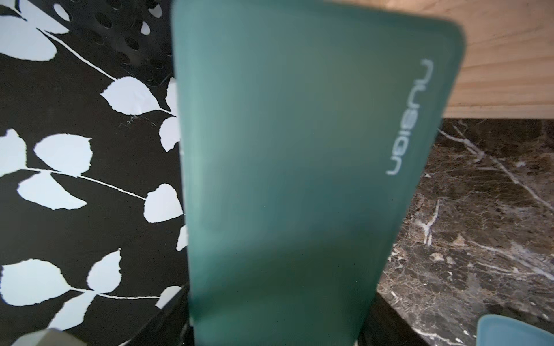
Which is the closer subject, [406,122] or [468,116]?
[406,122]

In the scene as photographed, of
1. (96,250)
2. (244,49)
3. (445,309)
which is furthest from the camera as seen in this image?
(96,250)

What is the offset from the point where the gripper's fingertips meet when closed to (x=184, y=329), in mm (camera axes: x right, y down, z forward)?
(-36, 6, -18)

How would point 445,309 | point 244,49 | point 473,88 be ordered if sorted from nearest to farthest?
point 244,49 < point 473,88 < point 445,309

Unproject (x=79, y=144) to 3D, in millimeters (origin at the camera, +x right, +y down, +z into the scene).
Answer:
(-391, -62, 389)

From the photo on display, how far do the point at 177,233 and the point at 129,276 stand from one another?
0.443 feet

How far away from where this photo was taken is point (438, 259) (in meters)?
0.287

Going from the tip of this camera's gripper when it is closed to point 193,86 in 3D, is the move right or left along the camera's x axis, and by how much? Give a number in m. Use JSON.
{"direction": "left", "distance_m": 0.021}

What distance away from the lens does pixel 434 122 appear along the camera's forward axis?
0.168 ft

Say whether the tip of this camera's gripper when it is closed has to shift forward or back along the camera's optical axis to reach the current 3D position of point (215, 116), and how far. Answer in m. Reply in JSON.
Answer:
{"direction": "back", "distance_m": 0.045}

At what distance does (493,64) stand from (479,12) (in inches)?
2.13

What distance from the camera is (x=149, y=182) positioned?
48.5 cm

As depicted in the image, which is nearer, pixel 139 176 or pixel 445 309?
pixel 445 309

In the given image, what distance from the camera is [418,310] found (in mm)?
282

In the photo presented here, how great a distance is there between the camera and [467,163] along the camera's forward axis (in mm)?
303

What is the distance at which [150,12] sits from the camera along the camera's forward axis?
31.5 cm

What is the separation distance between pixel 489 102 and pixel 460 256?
0.231 metres

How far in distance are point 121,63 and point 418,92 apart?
20.64 inches

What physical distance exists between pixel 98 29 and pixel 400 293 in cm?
64.1

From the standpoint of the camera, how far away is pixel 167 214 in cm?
52.3

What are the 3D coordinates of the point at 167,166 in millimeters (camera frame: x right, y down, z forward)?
(-278, -27, 508)

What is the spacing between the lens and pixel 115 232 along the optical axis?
1.476 ft

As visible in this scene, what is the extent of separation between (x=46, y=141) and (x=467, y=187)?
0.721m

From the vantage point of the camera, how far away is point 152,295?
1.714 ft

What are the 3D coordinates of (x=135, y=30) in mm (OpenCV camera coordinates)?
(-239, -236, 334)

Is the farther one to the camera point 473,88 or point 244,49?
point 473,88

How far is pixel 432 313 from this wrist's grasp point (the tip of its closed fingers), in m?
0.311
